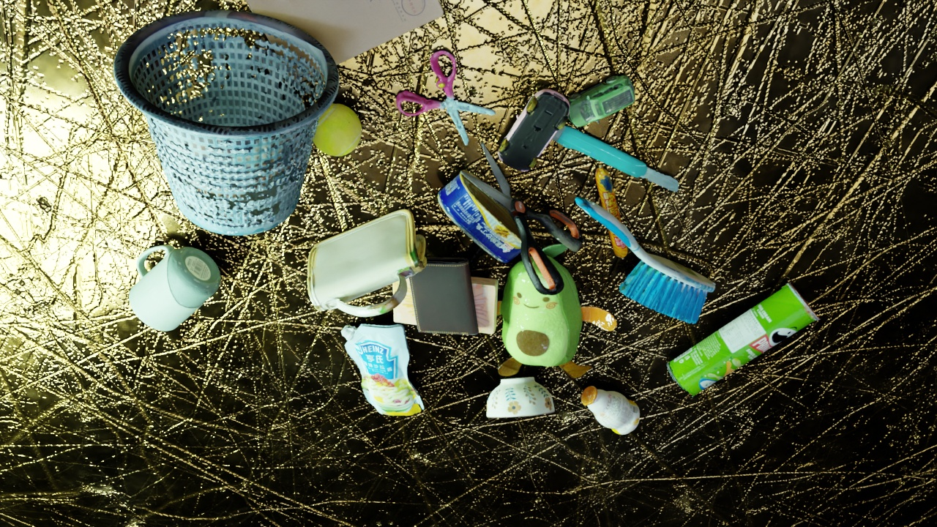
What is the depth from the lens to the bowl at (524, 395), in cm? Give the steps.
Edge pixels: (487, 400), (552, 396)
Real size across the line of sight ≈ 10.9 cm
Apparent size = sqrt((552 - 487)^2 + (400 - 396)^2) = 65 px
Focal length ≈ 670 px
Depth = focal length * real size / apparent size = 670 * 10.9 / 65 = 112.4 cm
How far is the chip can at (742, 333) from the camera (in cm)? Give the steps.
Edge pixels: (678, 384), (804, 300)
Real size across the line of sight ≈ 24.5 cm
Apparent size = sqrt((804 - 678)^2 + (384 - 300)^2) = 151 px
Depth = focal length * real size / apparent size = 670 * 24.5 / 151 = 108.7 cm
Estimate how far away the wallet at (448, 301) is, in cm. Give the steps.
Edge pixels: (444, 259), (444, 333)
Real size across the line of sight ≈ 10.9 cm
Apparent size = 333 - 259 = 74 px
Depth = focal length * real size / apparent size = 670 * 10.9 / 74 = 98.7 cm
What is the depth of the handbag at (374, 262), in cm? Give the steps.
Edge pixels: (308, 262), (426, 262)
Real size across the line of sight ≈ 16.1 cm
Apparent size = 426 - 308 = 118 px
Depth = focal length * real size / apparent size = 670 * 16.1 / 118 = 91.4 cm
